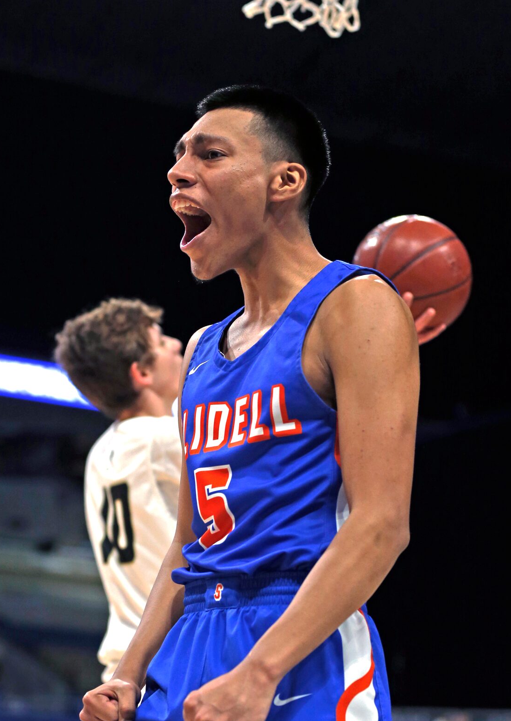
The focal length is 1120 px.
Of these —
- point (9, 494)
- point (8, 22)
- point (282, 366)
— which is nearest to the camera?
point (282, 366)

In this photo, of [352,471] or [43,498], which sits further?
[43,498]

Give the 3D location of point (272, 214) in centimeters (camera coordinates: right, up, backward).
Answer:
(3, 26, -199)

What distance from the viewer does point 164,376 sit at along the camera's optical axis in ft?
12.8

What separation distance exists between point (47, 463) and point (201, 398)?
8655 mm

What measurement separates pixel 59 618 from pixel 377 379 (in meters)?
9.64

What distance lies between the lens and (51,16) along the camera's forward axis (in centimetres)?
665

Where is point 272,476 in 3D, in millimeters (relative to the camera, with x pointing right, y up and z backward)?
(26, -181, -1755)

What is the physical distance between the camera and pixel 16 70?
22.8 ft

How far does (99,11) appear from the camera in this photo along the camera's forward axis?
21.8 feet

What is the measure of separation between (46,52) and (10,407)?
4127 mm

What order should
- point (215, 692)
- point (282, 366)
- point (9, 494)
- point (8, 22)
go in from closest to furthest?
point (215, 692) < point (282, 366) < point (8, 22) < point (9, 494)

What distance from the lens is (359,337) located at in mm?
1714

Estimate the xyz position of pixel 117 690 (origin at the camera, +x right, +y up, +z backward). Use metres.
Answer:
(-0.23, -0.54, -1.85)

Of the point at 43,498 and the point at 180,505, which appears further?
the point at 43,498

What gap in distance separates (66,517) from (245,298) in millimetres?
8757

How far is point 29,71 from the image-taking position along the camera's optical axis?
23.0 ft

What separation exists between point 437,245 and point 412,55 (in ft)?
11.3

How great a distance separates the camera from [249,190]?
1927mm

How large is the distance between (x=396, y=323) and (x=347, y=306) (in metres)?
0.09

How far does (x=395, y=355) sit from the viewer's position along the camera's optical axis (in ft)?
5.57

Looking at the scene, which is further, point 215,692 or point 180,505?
point 180,505

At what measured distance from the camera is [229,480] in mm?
1806
